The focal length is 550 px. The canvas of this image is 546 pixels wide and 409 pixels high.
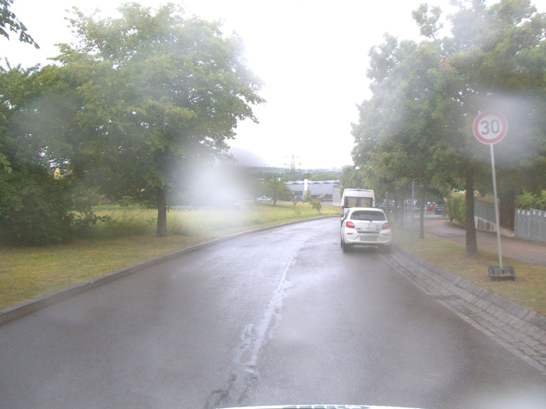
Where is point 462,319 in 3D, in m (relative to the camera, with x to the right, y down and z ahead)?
(2.60, 1.50, 7.46)

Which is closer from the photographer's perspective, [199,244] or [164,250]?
[164,250]

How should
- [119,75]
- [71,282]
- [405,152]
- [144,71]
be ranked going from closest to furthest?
[71,282]
[405,152]
[144,71]
[119,75]

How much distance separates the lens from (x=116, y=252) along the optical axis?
15.5 m

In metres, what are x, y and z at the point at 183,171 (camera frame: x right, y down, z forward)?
(-3.41, -1.21, 21.10)

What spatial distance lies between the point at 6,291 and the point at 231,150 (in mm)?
16239

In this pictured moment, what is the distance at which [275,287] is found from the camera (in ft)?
34.4

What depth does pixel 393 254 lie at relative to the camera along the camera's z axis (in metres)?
17.7

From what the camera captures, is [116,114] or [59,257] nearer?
[59,257]

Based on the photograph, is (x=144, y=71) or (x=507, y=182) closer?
(x=507, y=182)

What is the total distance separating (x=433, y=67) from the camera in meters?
12.1

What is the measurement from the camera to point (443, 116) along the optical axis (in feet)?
33.3

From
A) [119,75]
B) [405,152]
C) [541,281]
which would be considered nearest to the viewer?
[541,281]

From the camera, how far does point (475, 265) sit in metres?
11.5

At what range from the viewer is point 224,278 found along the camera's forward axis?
37.5 feet

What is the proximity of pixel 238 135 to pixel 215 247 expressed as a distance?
4.91 meters

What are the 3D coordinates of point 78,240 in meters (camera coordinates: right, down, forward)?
(-6.10, 1.07, 17.59)

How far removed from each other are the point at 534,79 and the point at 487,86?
126 cm

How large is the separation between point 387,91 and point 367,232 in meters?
5.57

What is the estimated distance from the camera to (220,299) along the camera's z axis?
9.11 meters

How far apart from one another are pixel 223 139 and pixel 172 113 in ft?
19.6

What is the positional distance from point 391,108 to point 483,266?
4.14 meters

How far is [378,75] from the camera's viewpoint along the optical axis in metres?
14.8
